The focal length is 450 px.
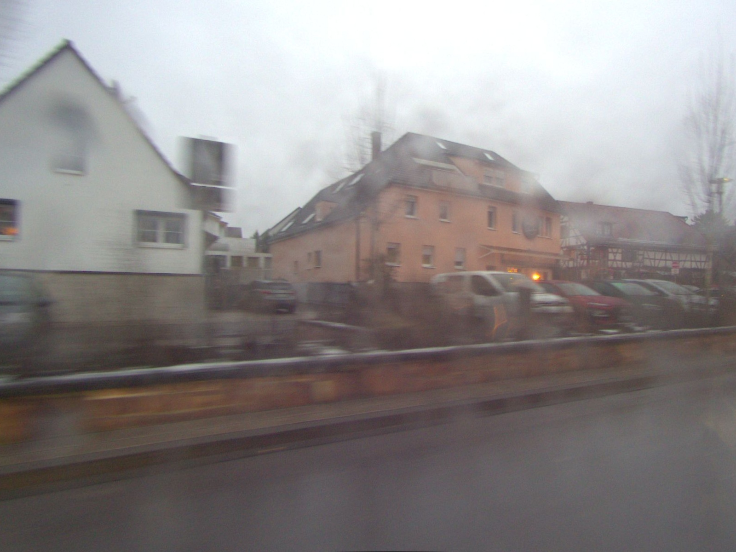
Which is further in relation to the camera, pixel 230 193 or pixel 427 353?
pixel 230 193

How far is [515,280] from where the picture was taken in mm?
8157

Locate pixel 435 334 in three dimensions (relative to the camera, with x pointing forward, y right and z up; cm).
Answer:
(645, 97, -80)

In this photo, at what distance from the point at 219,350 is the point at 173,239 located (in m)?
14.2

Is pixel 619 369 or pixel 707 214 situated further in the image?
pixel 707 214

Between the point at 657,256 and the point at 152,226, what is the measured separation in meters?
41.5

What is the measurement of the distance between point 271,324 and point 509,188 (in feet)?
93.4

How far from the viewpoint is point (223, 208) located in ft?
21.6

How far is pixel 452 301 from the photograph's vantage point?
7.46 meters

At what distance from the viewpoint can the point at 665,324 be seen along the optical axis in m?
8.97

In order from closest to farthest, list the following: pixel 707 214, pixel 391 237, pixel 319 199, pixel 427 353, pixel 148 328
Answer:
pixel 148 328, pixel 427 353, pixel 707 214, pixel 391 237, pixel 319 199

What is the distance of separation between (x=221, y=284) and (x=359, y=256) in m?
18.3

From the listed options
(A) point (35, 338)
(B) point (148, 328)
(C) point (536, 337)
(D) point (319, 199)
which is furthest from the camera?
(D) point (319, 199)

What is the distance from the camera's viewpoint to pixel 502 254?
28609 mm

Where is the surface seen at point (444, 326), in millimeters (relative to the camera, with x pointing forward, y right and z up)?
(6807, 1162, -737)

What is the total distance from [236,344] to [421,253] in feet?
70.7

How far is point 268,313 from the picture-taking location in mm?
5712

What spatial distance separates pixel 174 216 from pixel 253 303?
14.3 meters

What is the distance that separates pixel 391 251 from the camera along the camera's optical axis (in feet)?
73.8

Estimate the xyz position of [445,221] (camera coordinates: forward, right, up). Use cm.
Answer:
(2644, 458, 305)

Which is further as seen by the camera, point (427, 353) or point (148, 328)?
point (427, 353)

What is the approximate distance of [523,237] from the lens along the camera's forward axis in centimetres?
3008

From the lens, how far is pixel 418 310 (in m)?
6.60
